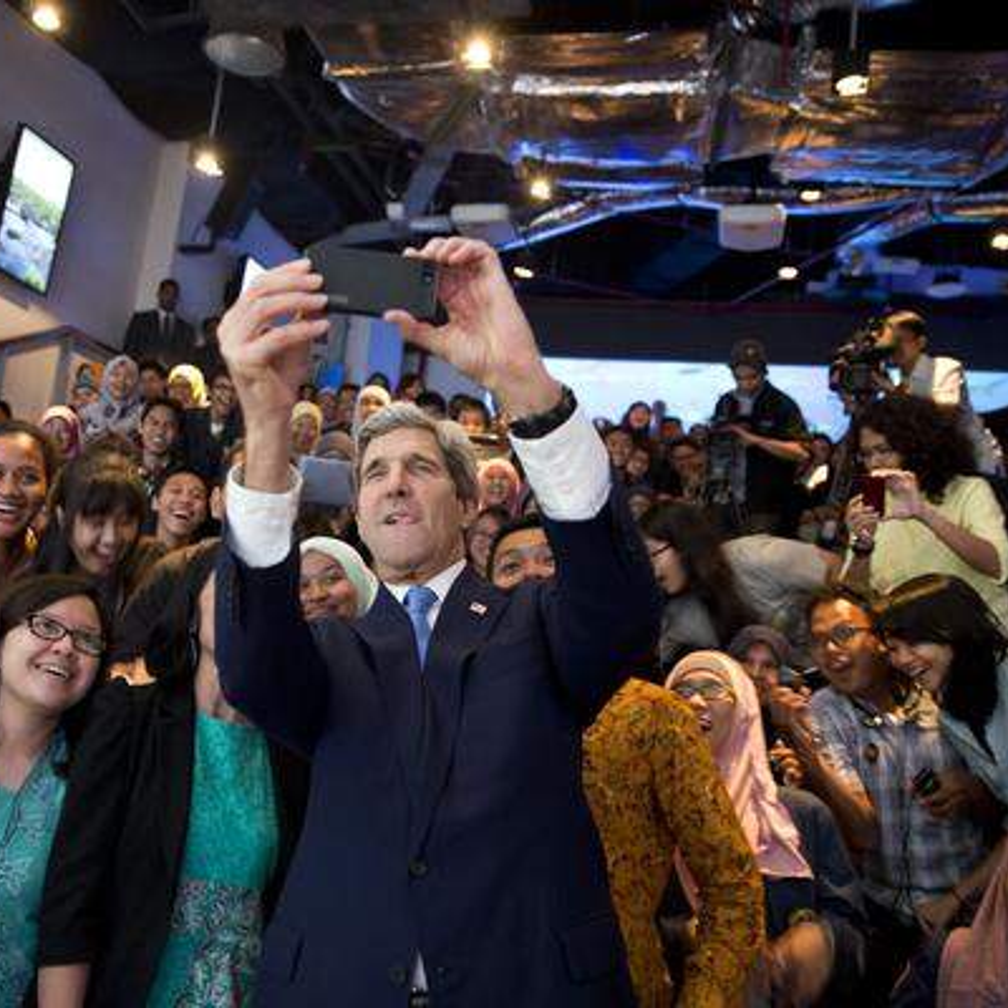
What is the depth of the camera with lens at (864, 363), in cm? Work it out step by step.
Endpoints: (867, 320), (867, 398)
Real size ≈ 32.5 cm
Size in pixels = 398 − 320 = 78 px
Focal length ≈ 1050 px
Distance from the camera = focal length × real size / size in pixels = 1050 × 32.5 / 78 = 437.5 cm
